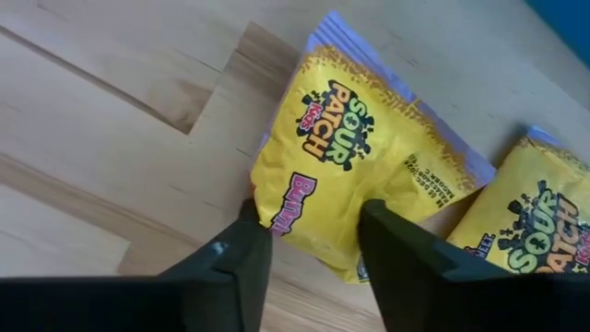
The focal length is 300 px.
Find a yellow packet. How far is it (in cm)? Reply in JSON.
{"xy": [361, 146], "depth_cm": 9.1}
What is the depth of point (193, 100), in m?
0.10
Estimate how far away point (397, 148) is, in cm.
9.6
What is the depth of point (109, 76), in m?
0.10
